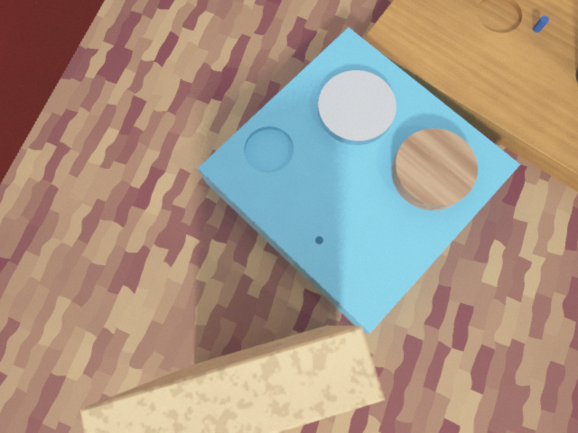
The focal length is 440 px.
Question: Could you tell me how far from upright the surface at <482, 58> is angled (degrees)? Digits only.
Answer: 90

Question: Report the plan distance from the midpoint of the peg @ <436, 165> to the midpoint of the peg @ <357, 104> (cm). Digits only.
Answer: 6.2

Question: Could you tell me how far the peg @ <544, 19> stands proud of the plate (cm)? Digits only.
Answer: 1.0

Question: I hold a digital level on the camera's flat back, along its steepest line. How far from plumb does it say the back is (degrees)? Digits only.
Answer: 76

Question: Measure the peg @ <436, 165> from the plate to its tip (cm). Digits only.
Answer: 1.2

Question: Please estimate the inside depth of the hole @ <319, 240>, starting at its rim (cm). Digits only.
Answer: 0.5

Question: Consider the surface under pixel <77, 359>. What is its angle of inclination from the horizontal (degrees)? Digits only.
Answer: 0

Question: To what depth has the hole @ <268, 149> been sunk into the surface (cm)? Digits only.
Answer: 0.4

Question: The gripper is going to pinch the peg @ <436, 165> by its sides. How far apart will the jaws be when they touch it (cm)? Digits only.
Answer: 4.8

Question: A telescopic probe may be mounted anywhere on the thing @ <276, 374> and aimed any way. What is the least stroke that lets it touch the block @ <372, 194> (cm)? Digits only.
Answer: 1.3

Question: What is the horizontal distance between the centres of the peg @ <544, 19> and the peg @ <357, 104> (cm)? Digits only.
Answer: 15.0

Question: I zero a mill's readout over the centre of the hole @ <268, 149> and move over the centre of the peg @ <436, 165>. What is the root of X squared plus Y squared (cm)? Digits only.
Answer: 10.2

